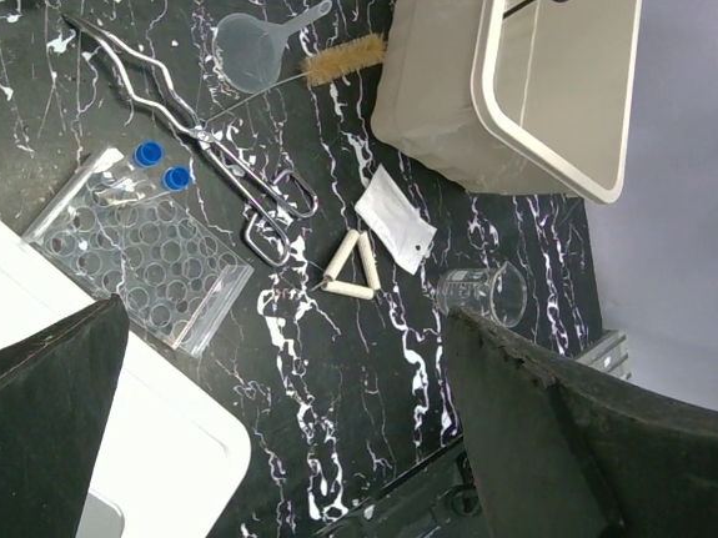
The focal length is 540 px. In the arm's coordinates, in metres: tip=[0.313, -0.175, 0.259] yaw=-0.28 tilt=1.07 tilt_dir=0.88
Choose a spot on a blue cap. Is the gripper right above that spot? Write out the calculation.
Blue cap: at (149, 151)
Where the gripper would land: (68, 290)
Gap right in the picture: about 0.024 m
Gap up in the picture: about 0.078 m
Picture right, in the arm's axes = (cos(yaw), sin(yaw)) = (cos(-0.28), sin(-0.28)) = (0.961, -0.276)
Picture up, in the arm's axes = (-sin(yaw), cos(yaw)) = (0.276, 0.961)
Move = gap right * picture right + gap up * picture up = 0.024 * (0.961, -0.276) + 0.078 * (0.276, 0.961) = (0.045, 0.068) m
Goal = tip + move = (0.313, -0.175) + (0.045, 0.068) = (0.358, -0.107) m
Length of the move = sqrt(0.045^2 + 0.068^2) = 0.082 m
Lined up (within 0.02 m)? 0.082 >= 0.02, so no
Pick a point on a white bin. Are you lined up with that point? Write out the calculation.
White bin: at (510, 132)
Where the gripper would land: (68, 290)
Gap right in the picture: about 0.266 m
Gap up in the picture: about 0.112 m
Picture right, in the arm's axes = (cos(yaw), sin(yaw)) = (cos(-0.28), sin(-0.28)) = (0.961, -0.276)
Picture up, in the arm's axes = (-sin(yaw), cos(yaw)) = (0.276, 0.961)
Move = gap right * picture right + gap up * picture up = 0.266 * (0.961, -0.276) + 0.112 * (0.276, 0.961) = (0.287, 0.034) m
Goal = tip + move = (0.313, -0.175) + (0.287, 0.034) = (0.600, -0.141) m
Length of the move = sqrt(0.287^2 + 0.034^2) = 0.289 m
Lined up (within 0.02 m)? 0.289 >= 0.02, so no
